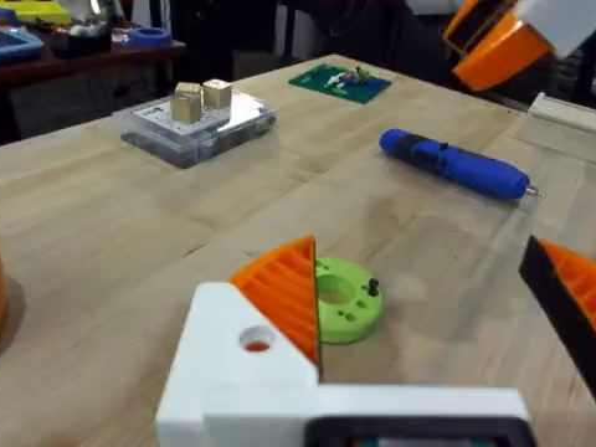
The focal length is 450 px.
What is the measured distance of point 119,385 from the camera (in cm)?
31.5

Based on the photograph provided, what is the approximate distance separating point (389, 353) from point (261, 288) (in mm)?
256

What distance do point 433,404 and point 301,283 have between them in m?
0.060

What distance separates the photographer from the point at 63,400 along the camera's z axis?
0.995 ft

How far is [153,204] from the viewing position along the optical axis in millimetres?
498

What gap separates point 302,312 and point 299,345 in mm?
13

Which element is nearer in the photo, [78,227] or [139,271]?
[139,271]

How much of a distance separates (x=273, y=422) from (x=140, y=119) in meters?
0.570

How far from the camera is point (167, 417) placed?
0.293ft

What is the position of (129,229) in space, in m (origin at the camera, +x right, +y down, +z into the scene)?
(-0.168, 0.006, 0.459)

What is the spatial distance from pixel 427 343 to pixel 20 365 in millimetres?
305

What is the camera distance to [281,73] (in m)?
0.909

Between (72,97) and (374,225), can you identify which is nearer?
(374,225)

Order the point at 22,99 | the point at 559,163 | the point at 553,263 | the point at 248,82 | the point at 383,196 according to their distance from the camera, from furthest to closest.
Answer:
the point at 22,99 > the point at 248,82 > the point at 559,163 > the point at 383,196 > the point at 553,263

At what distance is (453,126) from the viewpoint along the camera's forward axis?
77.9 centimetres

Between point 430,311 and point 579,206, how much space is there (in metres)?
0.328

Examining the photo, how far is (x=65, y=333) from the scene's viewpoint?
347 millimetres

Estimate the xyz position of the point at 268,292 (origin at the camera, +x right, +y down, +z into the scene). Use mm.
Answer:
(-8, 20, 131)

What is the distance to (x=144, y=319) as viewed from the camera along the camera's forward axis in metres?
0.365

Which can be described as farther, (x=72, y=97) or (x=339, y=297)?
(x=72, y=97)

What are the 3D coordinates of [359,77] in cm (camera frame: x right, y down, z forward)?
(12.9, -30.5, 94.3)

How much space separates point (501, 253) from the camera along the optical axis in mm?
482

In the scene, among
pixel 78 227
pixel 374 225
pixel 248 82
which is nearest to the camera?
pixel 78 227
